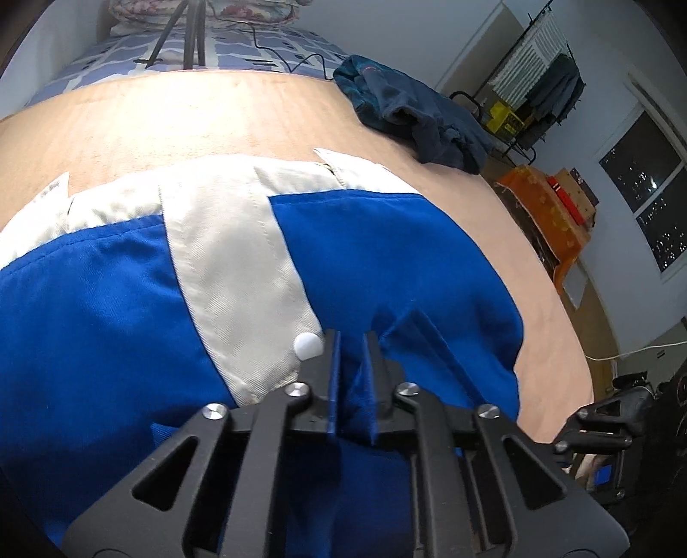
depth at the point at x=335, y=194 - 161 millimetres.
depth at the point at x=436, y=276 - 148 millimetres.
depth at the point at x=484, y=387 - 132 millimetres.
depth at the point at x=227, y=101 - 281 millimetres.
depth at the point at x=562, y=353 - 324 millimetres.
